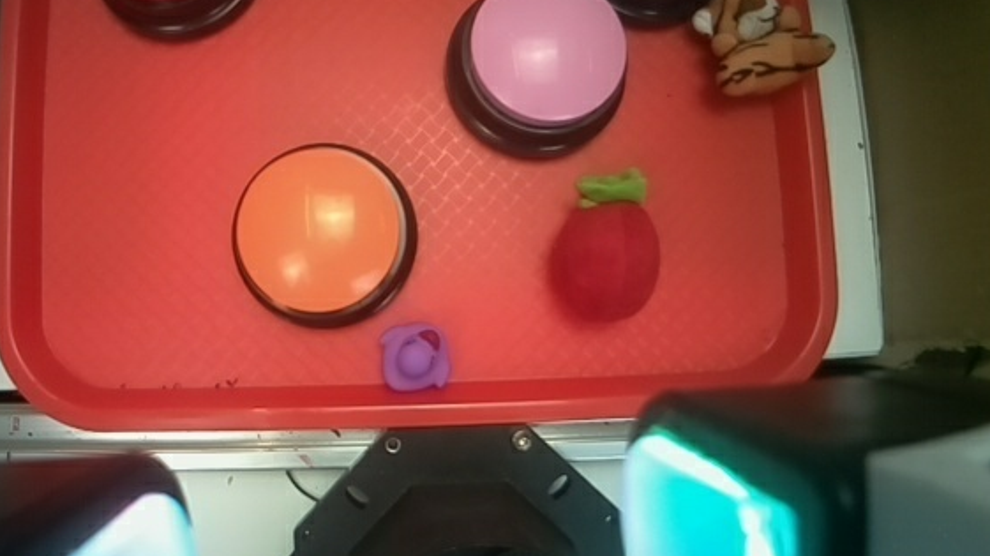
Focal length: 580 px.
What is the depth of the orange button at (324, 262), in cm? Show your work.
Physical size ~ 8.4 cm
Endpoints: (324, 143), (324, 327)
Apparent size = 327 - 143 = 184 px
Distance from the camera = focal length * physical size / apparent size = 580 * 8.4 / 184 = 26.5 cm
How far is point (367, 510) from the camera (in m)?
0.270
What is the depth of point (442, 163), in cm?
29.2
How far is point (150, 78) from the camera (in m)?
0.293
